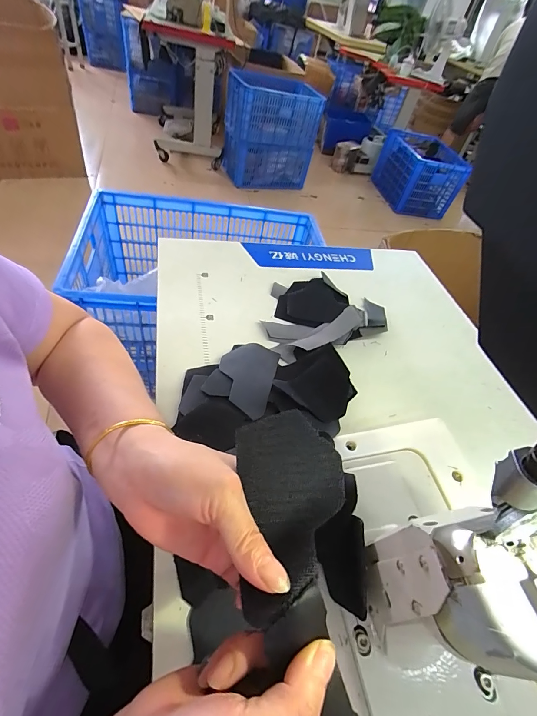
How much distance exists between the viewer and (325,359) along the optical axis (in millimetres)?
429

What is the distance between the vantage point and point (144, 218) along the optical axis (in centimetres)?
100.0

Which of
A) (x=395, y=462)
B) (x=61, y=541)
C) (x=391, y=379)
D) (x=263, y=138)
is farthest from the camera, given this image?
(x=263, y=138)

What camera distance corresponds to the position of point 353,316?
1.644 ft

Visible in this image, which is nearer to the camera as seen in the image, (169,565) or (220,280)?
(169,565)

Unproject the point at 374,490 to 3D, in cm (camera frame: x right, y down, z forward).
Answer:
(10.8, 13.6, 33.9)

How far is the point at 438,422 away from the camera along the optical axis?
16.10 inches

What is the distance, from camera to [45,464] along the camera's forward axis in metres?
0.187

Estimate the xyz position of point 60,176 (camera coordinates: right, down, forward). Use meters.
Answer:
(-1.223, -1.070, 1.944)

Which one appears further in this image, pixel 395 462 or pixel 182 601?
pixel 395 462

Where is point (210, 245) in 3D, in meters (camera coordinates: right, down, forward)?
(-0.105, -0.203, 0.595)

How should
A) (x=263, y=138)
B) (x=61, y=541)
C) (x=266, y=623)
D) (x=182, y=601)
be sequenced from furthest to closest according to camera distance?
(x=263, y=138), (x=182, y=601), (x=61, y=541), (x=266, y=623)

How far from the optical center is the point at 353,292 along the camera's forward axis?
0.587 metres

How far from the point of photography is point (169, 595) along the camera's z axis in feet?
0.904

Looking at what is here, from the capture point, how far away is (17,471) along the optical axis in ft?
0.559

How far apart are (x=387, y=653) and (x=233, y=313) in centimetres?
41.0

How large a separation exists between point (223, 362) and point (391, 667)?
1.069 feet

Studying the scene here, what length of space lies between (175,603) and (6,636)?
0.145 metres

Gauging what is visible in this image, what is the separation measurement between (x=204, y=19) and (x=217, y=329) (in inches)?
84.83

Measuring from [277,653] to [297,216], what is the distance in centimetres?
109.0

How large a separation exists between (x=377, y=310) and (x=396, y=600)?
1.431 feet

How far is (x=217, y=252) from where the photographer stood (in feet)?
1.928

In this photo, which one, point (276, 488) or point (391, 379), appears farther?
point (391, 379)
